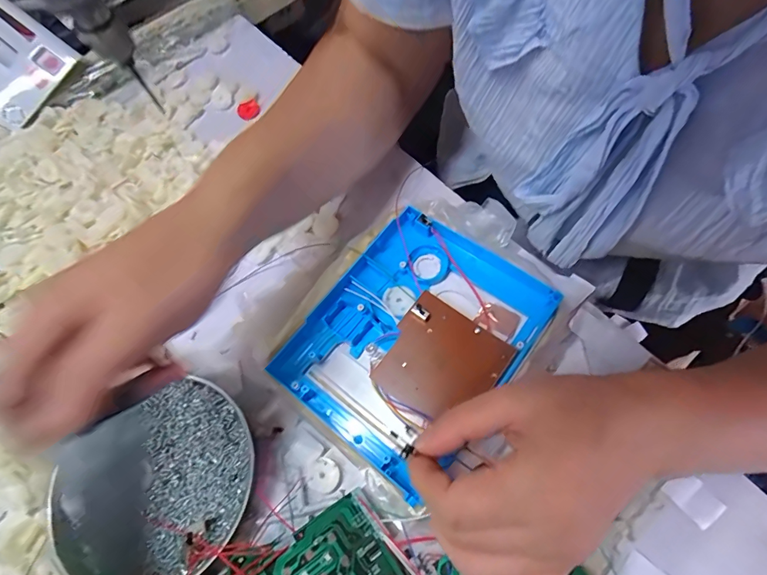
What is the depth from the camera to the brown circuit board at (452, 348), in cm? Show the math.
Edge pixels: (398, 324), (493, 386)
Physical size parallel to the image plane ≈ 7.5 cm
Apparent size = √((493 - 398)² + (386 - 324)²) = 113 px
Focal length ≈ 420 px
Depth = focal length · physical size / apparent size = 420 · 7.5 / 113 = 27.9 cm
